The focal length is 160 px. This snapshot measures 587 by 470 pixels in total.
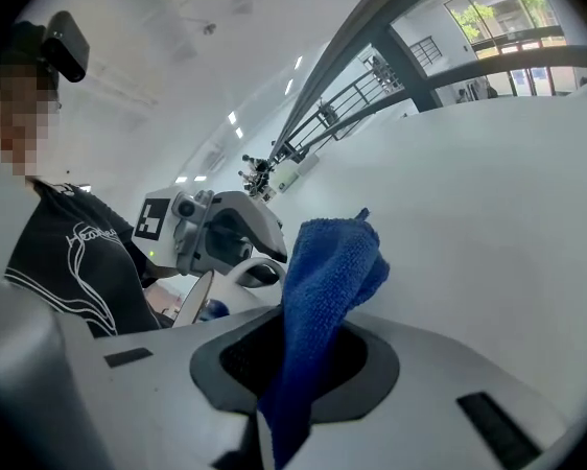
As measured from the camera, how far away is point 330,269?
0.261 ft

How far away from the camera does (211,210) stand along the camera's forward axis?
165 millimetres

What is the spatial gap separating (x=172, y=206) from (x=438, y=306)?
24.1cm

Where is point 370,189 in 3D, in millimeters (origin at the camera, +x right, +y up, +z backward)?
(97, 58, -184)

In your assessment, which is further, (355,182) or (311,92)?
(311,92)

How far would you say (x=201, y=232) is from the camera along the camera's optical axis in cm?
16.4

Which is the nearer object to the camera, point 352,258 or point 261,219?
point 352,258

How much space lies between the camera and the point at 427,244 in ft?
0.294

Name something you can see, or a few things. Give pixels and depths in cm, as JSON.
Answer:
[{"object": "blue cloth", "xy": [324, 279], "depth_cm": 7.8}]

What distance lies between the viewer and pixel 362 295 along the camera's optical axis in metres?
0.084

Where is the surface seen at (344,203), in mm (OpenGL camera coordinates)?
(71, 45, -213)

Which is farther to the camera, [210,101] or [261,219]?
[210,101]

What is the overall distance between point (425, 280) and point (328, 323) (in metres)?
0.066

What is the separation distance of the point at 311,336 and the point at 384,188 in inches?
6.67

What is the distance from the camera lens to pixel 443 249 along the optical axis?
0.257ft

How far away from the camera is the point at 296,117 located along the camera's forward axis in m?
0.873

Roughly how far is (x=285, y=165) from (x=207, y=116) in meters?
3.466

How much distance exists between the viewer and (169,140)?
8.151 feet
